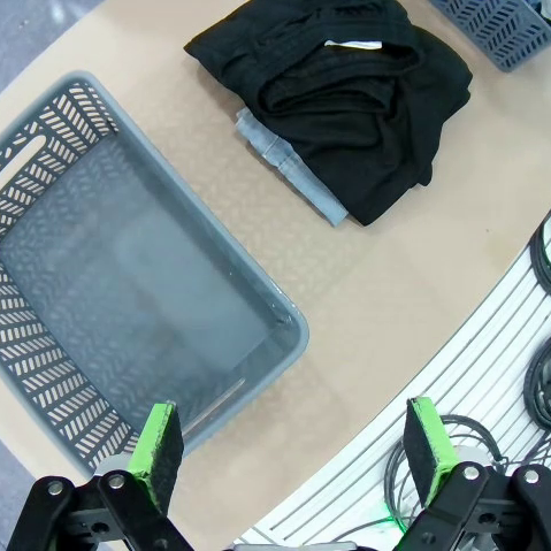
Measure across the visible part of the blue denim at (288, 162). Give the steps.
True size: about 15.6 cm
Endpoints: (238, 112), (344, 218)
Size in pixels = sqrt((344 - 238)^2 + (218 - 112)^2) = 150 px
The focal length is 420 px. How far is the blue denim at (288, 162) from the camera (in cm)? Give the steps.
Depth = focal length * true size / size in pixels = 420 * 15.6 / 150 = 43.7 cm
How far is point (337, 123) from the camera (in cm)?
37.7
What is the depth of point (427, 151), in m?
0.393
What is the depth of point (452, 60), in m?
0.373
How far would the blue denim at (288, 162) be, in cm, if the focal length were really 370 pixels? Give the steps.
Depth = focal length * true size / size in pixels = 370 * 15.6 / 150 = 38.5 cm
